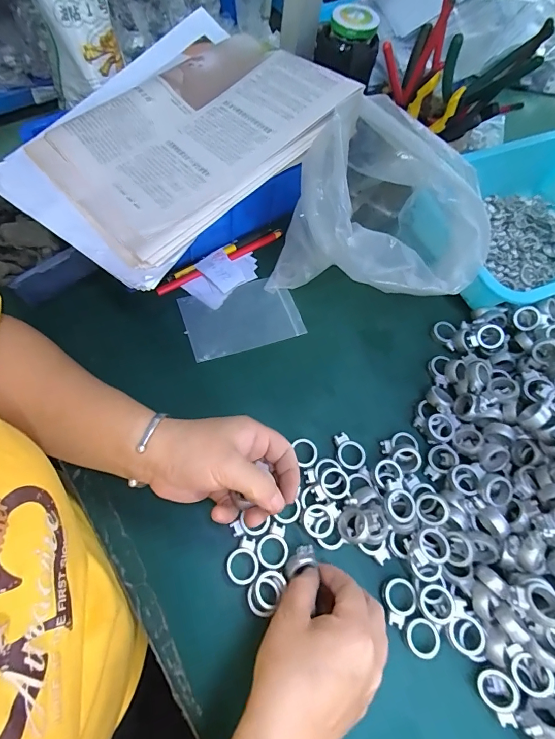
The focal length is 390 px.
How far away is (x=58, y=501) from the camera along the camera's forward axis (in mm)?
242

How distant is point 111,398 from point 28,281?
174 mm

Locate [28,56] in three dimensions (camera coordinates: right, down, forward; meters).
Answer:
(-1.200, -1.513, 1.668)

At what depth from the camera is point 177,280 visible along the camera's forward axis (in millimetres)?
423

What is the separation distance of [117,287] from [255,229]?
0.180 meters

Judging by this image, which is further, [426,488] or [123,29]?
[123,29]

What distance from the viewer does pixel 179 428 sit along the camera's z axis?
281 millimetres

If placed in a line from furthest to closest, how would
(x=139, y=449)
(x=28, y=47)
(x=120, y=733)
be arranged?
(x=28, y=47)
(x=120, y=733)
(x=139, y=449)

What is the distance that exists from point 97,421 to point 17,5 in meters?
2.328

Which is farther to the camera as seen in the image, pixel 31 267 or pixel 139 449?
pixel 31 267

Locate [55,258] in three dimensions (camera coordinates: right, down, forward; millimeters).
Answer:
(-222, -111, 361)

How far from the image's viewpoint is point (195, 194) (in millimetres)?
337

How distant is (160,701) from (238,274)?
0.416m

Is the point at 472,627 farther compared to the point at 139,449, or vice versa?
the point at 472,627

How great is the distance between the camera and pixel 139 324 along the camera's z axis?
1.315 ft

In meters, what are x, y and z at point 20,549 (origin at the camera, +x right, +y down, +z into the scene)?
(-0.141, 0.097, 0.208)

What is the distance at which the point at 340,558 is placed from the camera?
0.343m

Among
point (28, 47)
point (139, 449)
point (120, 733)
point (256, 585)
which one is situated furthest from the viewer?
point (28, 47)

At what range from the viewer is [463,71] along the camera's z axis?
18.83 inches

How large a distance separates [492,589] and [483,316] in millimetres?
258

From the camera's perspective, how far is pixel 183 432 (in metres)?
0.278

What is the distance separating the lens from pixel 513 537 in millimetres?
336

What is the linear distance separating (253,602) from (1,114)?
2235 mm
